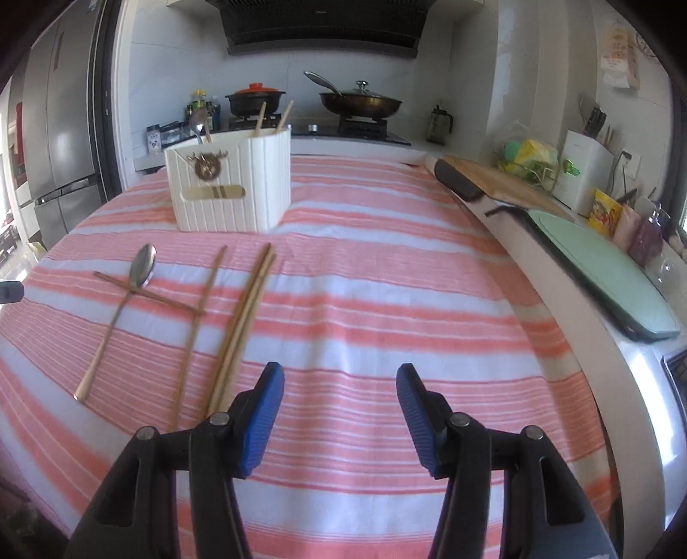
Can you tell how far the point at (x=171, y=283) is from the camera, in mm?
240 mm.
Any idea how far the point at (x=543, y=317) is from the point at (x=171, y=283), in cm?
41.5 cm.
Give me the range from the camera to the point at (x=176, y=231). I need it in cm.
32.8 cm.
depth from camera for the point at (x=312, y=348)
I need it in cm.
19.5 cm.
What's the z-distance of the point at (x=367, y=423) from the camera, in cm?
15.2 cm.
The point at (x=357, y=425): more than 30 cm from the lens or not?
No.
